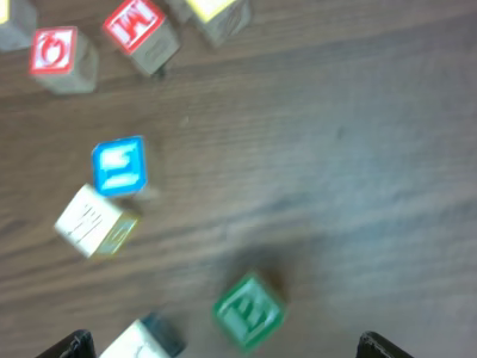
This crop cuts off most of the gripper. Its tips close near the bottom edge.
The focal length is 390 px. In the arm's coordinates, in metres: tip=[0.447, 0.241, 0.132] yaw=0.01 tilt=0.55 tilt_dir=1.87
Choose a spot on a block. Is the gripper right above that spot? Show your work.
Block: at (2, 17)
Where the gripper would land: (259, 299)
Error right in the image ≈ -0.166 m
Error up in the image ≈ 0.176 m
Image right, in the arm's axes = (cos(yaw), sin(yaw)) = (cos(0.01), sin(0.01)) = (1.000, 0.010)
Image up, in the arm's axes = (-sin(yaw), cos(yaw)) = (-0.010, 1.000)
Move = error right · image right + error up · image up = -0.166 · (1.000, 0.010) + 0.176 · (-0.010, 1.000) = (-0.168, 0.174) m
Goal = tip + move = (0.447, 0.241) + (-0.168, 0.174) = (0.279, 0.415) m
Distance to move = √((-0.168)² + 0.174²) = 0.242 m
Lined up (within 0.02 m)? 0.242 ≥ 0.02, so no
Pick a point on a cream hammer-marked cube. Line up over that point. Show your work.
Cream hammer-marked cube: at (95, 224)
Where the gripper would land: (259, 299)
Error right in the image ≈ -0.094 m
Error up in the image ≈ 0.039 m
Image right, in the arm's axes = (cos(yaw), sin(yaw)) = (cos(0.01), sin(0.01)) = (1.000, 0.010)
Image up, in the arm's axes = (-sin(yaw), cos(yaw)) = (-0.010, 1.000)
Move = error right · image right + error up · image up = -0.094 · (1.000, 0.010) + 0.039 · (-0.010, 1.000) = (-0.094, 0.038) m
Goal = tip + move = (0.447, 0.241) + (-0.094, 0.038) = (0.353, 0.279) m
Distance to move = √((-0.094)² + 0.038²) = 0.101 m
Lined up already (within 0.02 m)? 0.101 ≥ 0.02, so no
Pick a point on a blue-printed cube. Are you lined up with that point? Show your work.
Blue-printed cube: at (127, 177)
Where the gripper would land: (259, 299)
Error right in the image ≈ -0.075 m
Error up in the image ≈ 0.066 m
Image right, in the arm's axes = (cos(yaw), sin(yaw)) = (cos(0.01), sin(0.01)) = (1.000, 0.010)
Image up, in the arm's axes = (-sin(yaw), cos(yaw)) = (-0.010, 1.000)
Move = error right · image right + error up · image up = -0.075 · (1.000, 0.010) + 0.066 · (-0.010, 1.000) = (-0.076, 0.065) m
Goal = tip + move = (0.447, 0.241) + (-0.076, 0.065) = (0.371, 0.306) m
Distance to move = √((-0.076)² + 0.065²) = 0.100 m
Lined up (within 0.02 m)? 0.100 ≥ 0.02, so no
